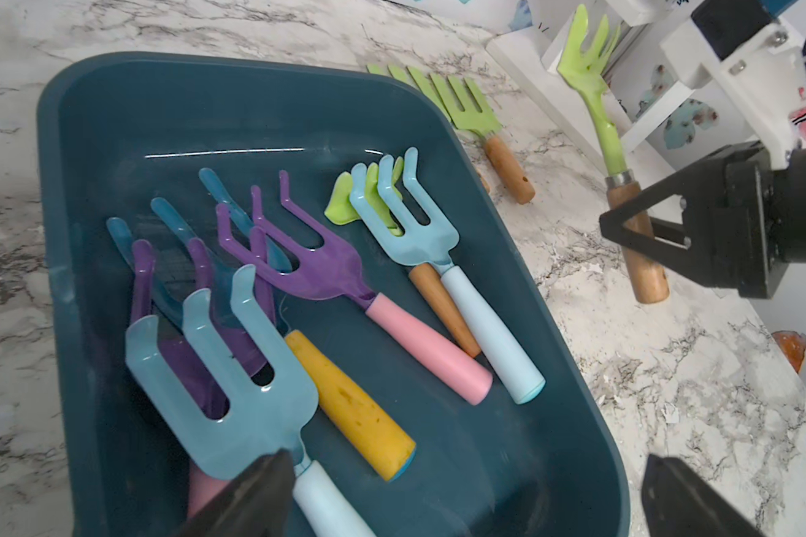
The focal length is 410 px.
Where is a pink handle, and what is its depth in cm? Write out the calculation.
Position in the image: (425, 344)
Opposite edges: (372, 301), (486, 393)
Apparent size = √((486 − 372)² + (393 − 301)²) = 146 px
True size ≈ 10.1 cm
Depth = focal length × true size / apparent size = 410 × 10.1 / 146 = 28.4 cm
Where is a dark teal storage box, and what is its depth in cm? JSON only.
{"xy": [503, 515], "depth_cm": 27.5}
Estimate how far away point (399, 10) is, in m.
0.54
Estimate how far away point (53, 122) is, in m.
0.20
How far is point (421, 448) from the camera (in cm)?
27.2
